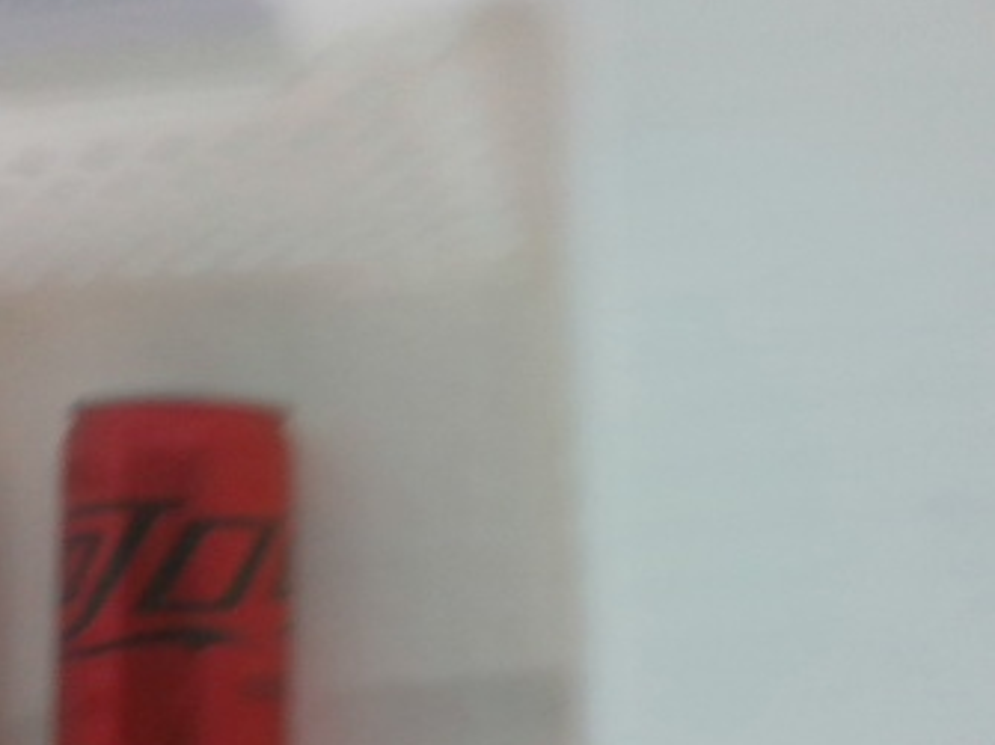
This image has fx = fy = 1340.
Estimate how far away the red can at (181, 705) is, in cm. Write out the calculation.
True size: about 5.3 cm
Opposite edges: (58, 702), (290, 708)
Apparent size = sqrt((290 - 58)^2 + (708 - 702)^2) = 232 px
Distance from the camera = focal length * true size / apparent size = 1340 * 5.3 / 232 = 30.6 cm
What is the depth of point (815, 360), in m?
0.368
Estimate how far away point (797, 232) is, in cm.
37.2
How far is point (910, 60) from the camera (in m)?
0.375
